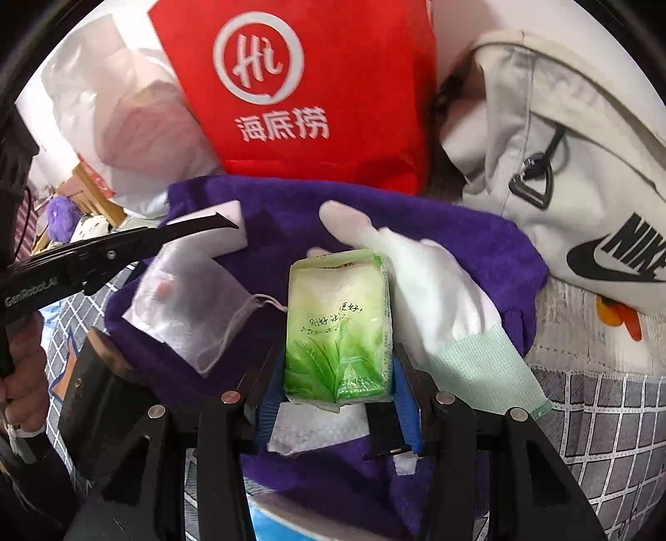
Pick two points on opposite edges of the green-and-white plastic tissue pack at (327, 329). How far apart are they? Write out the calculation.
True size: about 5.0 cm
Edge pixels: (286, 329), (392, 331)
Size in the image = sqrt((392 - 286)^2 + (331 - 329)^2) = 106 px
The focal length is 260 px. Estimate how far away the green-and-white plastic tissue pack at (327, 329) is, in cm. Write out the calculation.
Depth = focal length * true size / size in the image = 260 * 5.0 / 106 = 12.3 cm
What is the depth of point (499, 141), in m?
0.14
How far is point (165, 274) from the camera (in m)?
0.18
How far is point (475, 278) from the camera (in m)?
0.16
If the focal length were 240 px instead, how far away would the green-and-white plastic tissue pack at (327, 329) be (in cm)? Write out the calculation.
Depth = focal length * true size / size in the image = 240 * 5.0 / 106 = 11.3 cm
